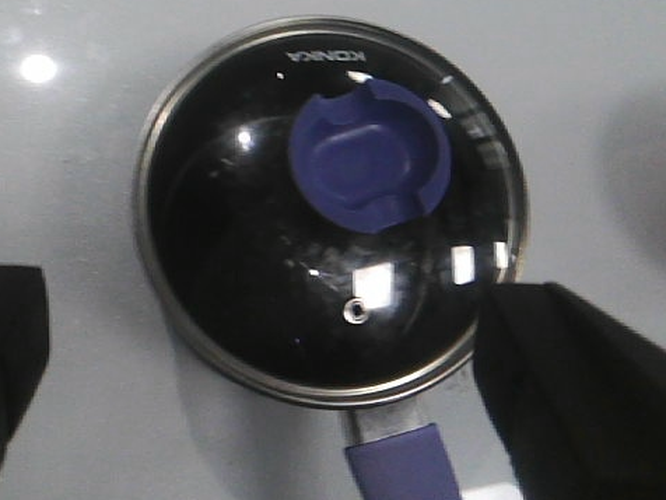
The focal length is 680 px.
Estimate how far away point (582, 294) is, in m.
0.387
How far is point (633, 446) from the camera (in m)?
0.074
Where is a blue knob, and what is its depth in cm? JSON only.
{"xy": [370, 149], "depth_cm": 25.8}
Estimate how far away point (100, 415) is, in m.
0.332
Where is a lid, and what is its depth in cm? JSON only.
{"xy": [332, 198], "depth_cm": 24.7}
